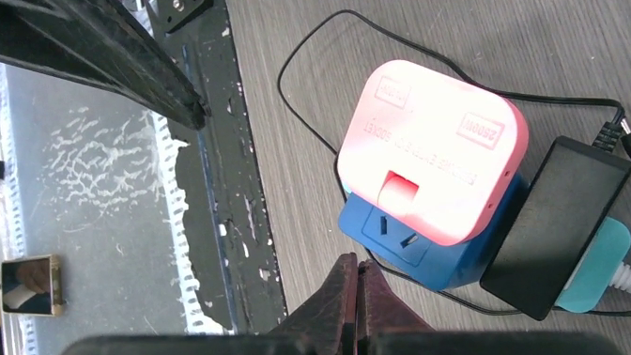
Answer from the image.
- If the blue socket block at (446, 267) and the black power adapter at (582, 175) swapped places, which way would the black power adapter have to move across the image, left or right?
= left
- Trading the positions of the blue socket block at (446, 267) and the black power adapter, which of them, the black power adapter or the blue socket block at (446, 267), moves to the right?
= the blue socket block
- If you spun the picture half a turn, which of the blue socket block at (446, 267) or the black power adapter would sit lower in the frame?
= the black power adapter
- After turning the picture upside down, would the blue socket block at (446, 267) end up nearer the bottom edge than the black power adapter?
= no
